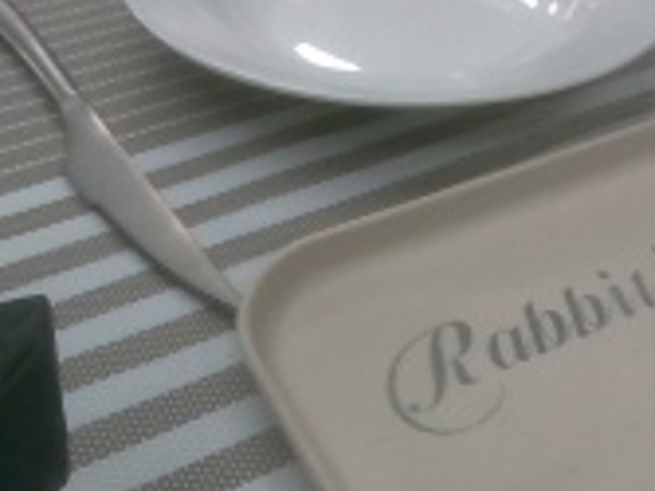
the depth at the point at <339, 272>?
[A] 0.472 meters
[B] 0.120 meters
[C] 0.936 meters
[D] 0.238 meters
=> [D]
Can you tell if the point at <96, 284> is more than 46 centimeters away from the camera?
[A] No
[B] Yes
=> [A]
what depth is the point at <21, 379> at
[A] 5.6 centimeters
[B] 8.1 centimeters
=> [B]
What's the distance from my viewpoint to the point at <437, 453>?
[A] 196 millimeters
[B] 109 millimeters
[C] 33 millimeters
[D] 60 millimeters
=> [A]
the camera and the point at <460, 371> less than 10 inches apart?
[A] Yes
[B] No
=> [A]
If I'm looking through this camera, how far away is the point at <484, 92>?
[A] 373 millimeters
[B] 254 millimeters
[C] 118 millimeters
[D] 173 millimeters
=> [B]
